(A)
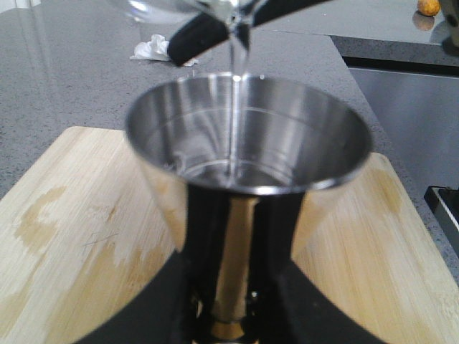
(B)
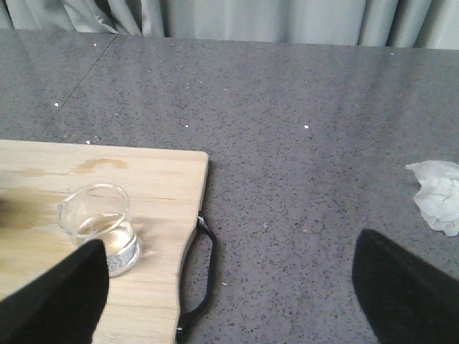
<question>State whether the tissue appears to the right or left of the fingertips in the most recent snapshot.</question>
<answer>right</answer>
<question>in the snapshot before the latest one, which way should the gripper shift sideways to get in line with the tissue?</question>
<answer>left</answer>
